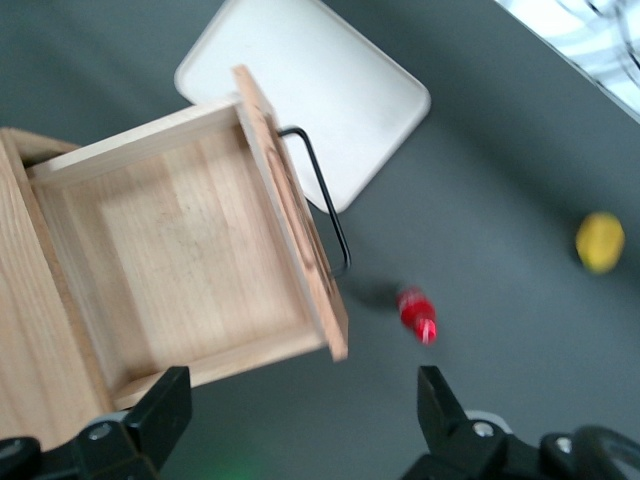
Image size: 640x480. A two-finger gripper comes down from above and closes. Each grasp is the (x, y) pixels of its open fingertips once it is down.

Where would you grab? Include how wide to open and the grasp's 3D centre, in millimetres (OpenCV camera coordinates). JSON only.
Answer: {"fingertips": [[402, 337], [444, 314]], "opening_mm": 66, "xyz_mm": [136, 119, 534]}

